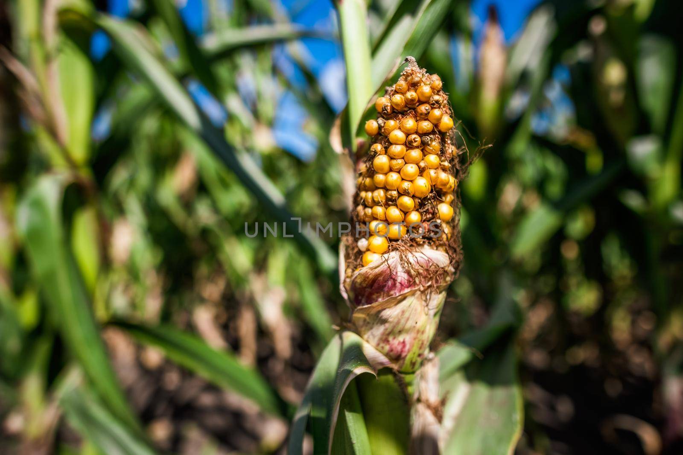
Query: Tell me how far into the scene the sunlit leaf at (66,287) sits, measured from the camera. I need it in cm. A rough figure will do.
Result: 53
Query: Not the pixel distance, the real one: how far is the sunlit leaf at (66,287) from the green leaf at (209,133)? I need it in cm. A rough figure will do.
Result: 24
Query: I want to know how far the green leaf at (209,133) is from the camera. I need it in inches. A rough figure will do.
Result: 20
